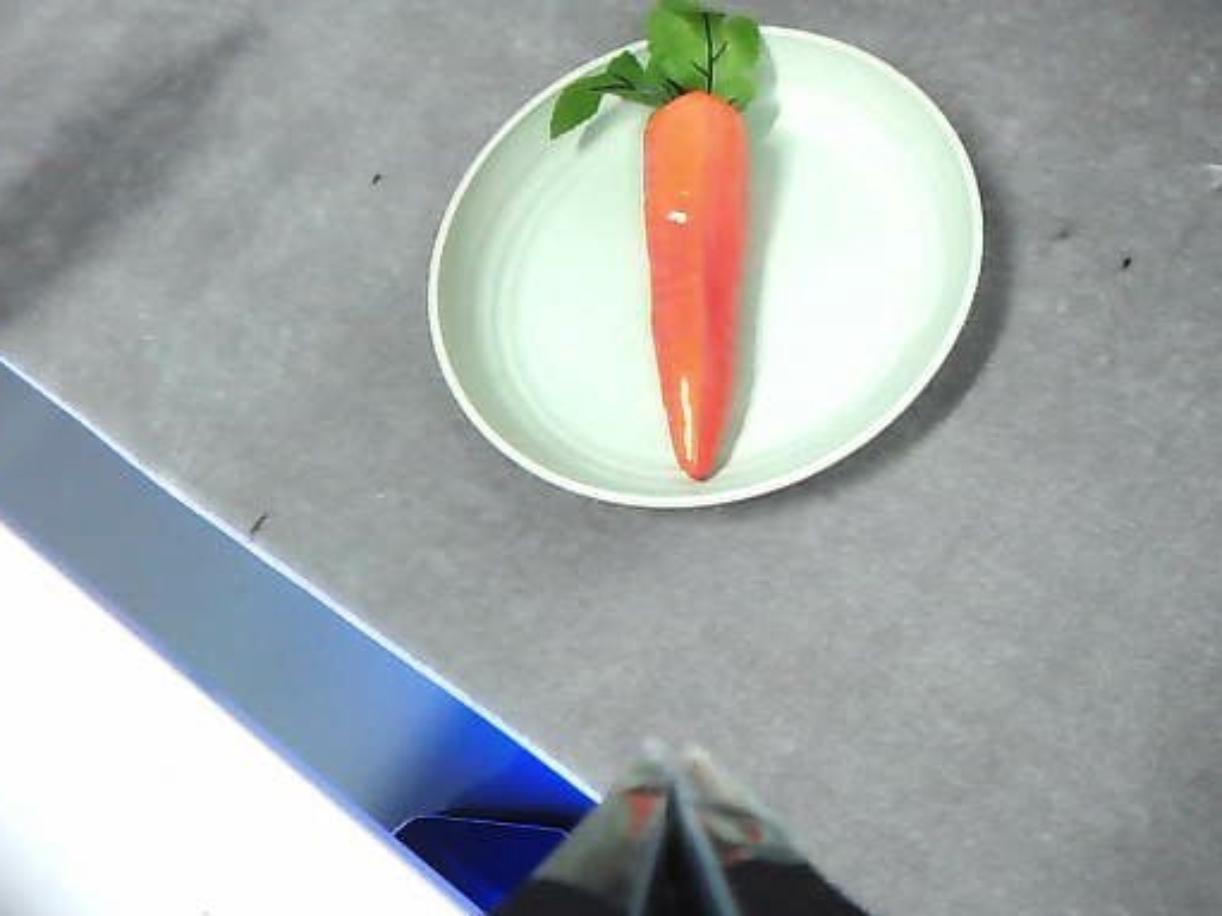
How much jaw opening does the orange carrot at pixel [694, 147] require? 3.1 cm.
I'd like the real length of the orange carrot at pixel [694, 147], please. 14.2 cm.
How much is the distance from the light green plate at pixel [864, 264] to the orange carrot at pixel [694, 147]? 7.4 cm.
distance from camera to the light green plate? 39.3 cm.
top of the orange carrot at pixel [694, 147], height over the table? 3.7 cm.
